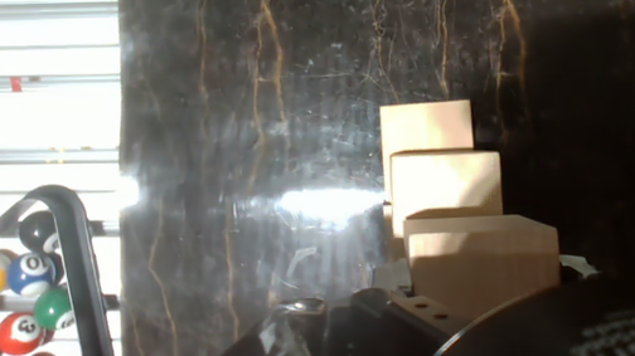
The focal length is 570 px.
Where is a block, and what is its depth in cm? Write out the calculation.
Pixel: (483, 257)
Edge pixels: (410, 271), (559, 262)
Size in pixels = √((559 - 410)² + (271 - 262)²) = 149 px
True size ≈ 4.6 cm
Distance from the camera = focal length · true size / size in pixels = 570 · 4.6 / 149 = 17.6 cm
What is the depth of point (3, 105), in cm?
35.5
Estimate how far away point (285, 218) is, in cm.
34.4
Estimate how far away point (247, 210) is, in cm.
34.5
